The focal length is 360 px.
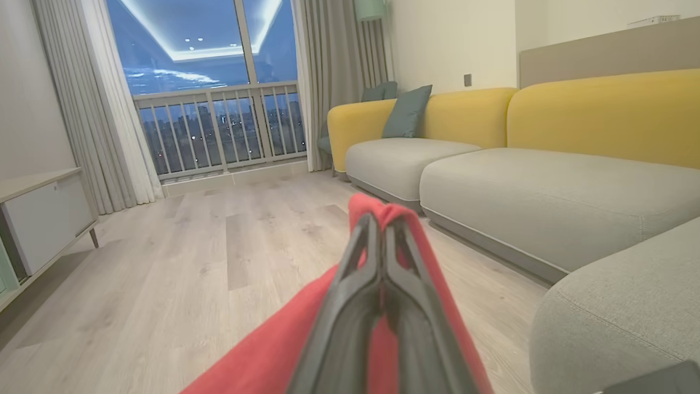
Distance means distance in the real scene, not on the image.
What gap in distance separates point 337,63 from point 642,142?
3.275m

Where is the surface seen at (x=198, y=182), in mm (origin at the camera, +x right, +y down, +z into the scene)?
(-1543, -158, 3833)

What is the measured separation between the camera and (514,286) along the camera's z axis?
1.237 meters

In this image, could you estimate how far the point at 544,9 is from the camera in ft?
7.501

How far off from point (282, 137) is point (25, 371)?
3.269m

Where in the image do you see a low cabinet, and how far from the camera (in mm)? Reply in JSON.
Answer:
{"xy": [3, 235], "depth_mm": 1483}

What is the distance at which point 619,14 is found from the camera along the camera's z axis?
1.830 metres

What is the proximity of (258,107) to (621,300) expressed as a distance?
13.236 feet

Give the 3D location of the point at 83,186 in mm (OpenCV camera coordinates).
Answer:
(-1597, -66, 2287)

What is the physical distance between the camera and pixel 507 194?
128.1 centimetres

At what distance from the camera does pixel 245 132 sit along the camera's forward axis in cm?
410.5

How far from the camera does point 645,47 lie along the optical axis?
58.04 inches

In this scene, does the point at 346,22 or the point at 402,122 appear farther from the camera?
the point at 346,22

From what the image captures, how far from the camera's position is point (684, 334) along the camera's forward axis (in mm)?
422

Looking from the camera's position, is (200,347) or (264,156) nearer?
(200,347)

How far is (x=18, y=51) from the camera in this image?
2.642m

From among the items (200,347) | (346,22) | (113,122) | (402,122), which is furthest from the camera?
(346,22)

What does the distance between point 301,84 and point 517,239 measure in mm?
3246
